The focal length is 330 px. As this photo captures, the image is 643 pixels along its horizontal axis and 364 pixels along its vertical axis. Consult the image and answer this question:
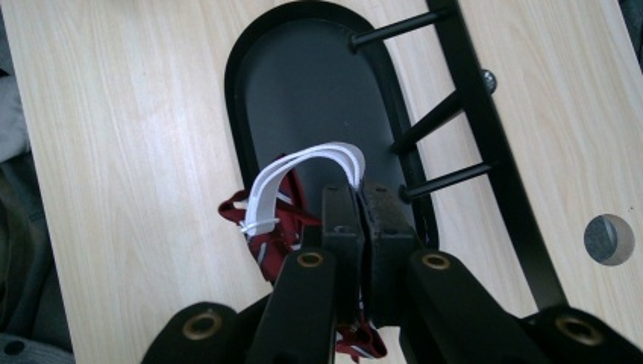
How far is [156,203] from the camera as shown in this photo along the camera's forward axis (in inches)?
12.31

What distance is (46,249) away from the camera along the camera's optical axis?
390mm

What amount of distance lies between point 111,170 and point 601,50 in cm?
49.3

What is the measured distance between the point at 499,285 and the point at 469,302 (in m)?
0.300

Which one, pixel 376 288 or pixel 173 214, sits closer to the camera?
pixel 376 288

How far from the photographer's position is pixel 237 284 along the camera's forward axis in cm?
30.9

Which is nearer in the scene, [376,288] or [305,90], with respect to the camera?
[376,288]

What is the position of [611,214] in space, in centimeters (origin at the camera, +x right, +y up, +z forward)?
(28.1, -3.0, 31.5)

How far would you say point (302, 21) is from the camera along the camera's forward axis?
320 millimetres

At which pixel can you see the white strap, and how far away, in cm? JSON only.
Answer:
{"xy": [266, 200], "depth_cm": 16.1}

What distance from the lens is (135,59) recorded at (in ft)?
1.054

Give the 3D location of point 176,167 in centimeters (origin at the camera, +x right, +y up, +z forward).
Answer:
(-13.8, 1.5, 31.5)

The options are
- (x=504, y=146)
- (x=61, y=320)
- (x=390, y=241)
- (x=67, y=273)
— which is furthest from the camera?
(x=61, y=320)

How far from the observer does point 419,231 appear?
0.306 m

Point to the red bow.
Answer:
(272, 255)

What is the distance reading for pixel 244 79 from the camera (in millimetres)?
318

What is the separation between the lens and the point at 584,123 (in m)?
0.319

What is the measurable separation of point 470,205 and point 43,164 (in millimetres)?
413

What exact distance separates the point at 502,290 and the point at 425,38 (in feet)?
0.834
